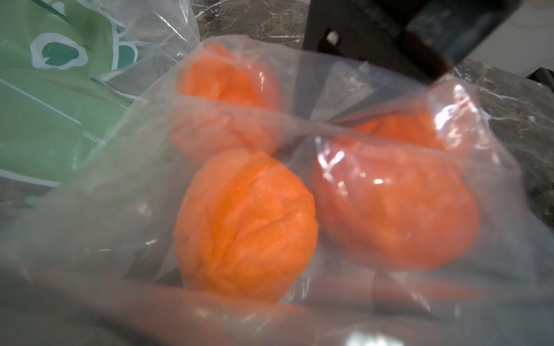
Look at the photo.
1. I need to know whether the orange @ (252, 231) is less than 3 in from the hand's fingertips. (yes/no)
yes
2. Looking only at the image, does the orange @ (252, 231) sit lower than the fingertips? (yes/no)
no
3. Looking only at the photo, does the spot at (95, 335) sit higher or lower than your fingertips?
lower
